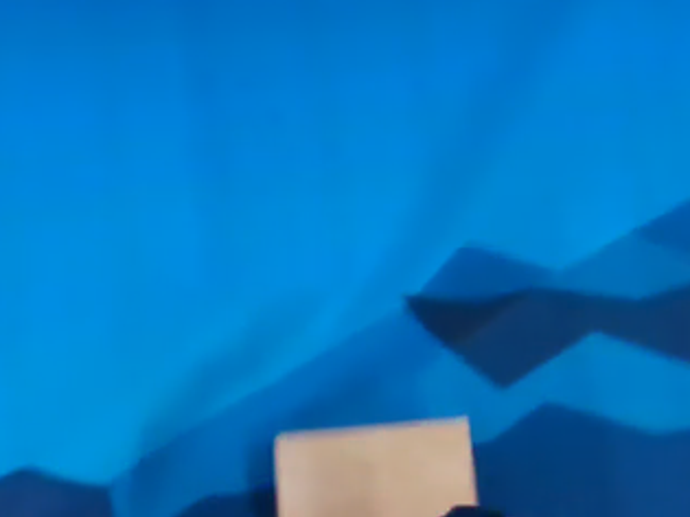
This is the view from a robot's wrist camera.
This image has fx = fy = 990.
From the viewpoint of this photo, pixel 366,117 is 37.9 cm away.
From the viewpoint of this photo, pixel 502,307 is 37.0 cm away.
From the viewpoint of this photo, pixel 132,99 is 37.4 cm away.
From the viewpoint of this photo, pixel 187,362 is 35.9 cm away.
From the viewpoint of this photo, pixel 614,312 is 37.3 cm away.
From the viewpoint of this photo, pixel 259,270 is 36.6 cm away.
